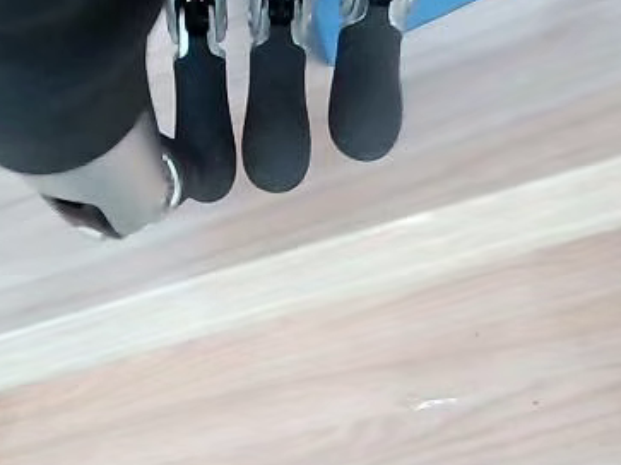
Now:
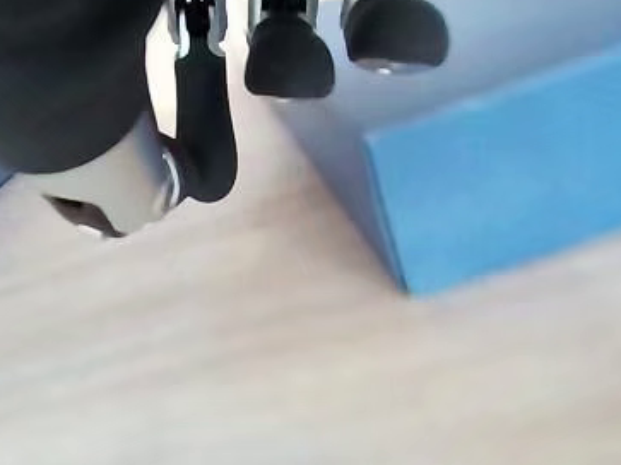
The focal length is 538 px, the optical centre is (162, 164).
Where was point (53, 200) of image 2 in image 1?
on the gripper
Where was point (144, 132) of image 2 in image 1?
on the gripper
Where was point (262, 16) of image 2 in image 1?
on the gripper
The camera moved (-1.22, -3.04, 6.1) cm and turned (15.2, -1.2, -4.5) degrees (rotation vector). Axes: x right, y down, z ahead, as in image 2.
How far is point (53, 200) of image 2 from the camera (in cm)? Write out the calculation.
In image 1: it moves with the camera, so can't triangulate
Estimated depth ≈ 9.1 cm
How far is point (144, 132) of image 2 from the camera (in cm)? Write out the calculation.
In image 1: it moves with the camera, so can't triangulate
Estimated depth ≈ 8.7 cm
